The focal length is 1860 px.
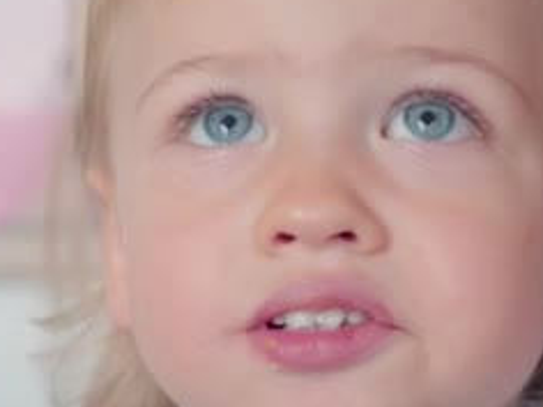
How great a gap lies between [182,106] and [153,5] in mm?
48

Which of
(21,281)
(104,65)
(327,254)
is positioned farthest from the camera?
(21,281)

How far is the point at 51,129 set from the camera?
2440 mm

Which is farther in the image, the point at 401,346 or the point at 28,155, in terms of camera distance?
the point at 28,155

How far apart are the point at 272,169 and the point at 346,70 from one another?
0.05 m

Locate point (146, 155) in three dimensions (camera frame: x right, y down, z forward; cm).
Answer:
(-5, -2, 81)

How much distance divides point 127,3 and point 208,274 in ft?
0.48

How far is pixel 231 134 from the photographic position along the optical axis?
0.78m

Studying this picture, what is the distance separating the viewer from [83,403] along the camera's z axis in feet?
3.30

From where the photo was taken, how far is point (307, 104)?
74 centimetres

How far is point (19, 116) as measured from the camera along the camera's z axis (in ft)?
7.64

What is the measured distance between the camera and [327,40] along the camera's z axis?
2.43 ft

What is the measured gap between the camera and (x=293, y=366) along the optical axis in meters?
0.73

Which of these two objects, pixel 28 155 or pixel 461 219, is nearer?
pixel 461 219

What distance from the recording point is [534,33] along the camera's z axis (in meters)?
0.77

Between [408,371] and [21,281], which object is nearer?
[408,371]

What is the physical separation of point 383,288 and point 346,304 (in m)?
0.02

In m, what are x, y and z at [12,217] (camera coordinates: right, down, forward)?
(-0.32, 0.02, 2.26)

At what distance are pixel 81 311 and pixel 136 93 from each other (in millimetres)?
232

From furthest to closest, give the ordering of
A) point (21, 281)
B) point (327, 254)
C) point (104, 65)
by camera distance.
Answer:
point (21, 281) → point (104, 65) → point (327, 254)

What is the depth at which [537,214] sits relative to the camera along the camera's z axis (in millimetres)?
756

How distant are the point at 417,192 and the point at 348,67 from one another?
57 mm

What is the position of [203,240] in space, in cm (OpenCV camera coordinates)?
(-3, 1, 76)
